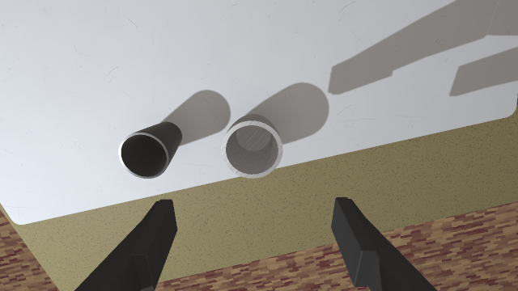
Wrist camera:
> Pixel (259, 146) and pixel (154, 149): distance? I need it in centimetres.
11.5
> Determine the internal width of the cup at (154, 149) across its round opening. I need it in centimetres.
4.1
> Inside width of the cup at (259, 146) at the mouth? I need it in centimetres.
4.8
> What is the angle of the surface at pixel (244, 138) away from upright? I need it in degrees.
90
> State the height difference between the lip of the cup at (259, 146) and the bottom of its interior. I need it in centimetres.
5.0
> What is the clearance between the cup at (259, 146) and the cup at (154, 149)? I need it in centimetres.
4.7
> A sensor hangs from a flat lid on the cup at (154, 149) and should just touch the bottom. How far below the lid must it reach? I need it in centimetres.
5.7
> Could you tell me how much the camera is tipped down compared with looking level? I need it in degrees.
71
